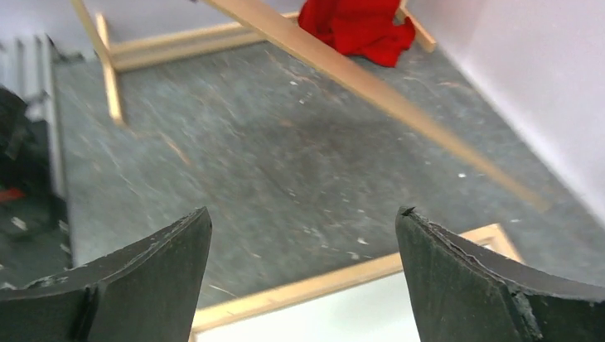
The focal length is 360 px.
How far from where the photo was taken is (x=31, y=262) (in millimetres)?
436

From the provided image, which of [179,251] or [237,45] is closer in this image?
[179,251]

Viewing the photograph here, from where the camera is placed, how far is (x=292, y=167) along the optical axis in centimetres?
54.1

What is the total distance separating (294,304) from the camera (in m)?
0.432

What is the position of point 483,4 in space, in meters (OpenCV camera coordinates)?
(0.323, -0.297, 0.633)

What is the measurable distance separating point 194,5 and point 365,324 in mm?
667

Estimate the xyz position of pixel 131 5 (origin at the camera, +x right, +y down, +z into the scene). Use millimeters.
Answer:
(-324, -314, 681)

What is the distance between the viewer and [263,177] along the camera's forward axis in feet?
1.736

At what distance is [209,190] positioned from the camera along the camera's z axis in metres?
0.511

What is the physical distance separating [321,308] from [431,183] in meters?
0.253

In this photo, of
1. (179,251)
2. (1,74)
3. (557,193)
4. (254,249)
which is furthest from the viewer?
(1,74)

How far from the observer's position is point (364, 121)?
603 mm

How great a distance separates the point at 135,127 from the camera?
566 millimetres

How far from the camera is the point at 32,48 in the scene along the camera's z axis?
0.651m

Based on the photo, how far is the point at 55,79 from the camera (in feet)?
2.011

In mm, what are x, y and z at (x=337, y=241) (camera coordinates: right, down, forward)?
(48, 95, 480)

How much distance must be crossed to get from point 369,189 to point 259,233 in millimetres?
173

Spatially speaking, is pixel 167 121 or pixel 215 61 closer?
pixel 167 121

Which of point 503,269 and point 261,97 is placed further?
point 261,97

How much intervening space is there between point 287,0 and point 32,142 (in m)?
0.554

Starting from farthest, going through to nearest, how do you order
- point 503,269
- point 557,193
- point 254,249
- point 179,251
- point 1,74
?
point 1,74 > point 557,193 > point 254,249 > point 179,251 > point 503,269

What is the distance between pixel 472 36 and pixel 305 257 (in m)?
0.526
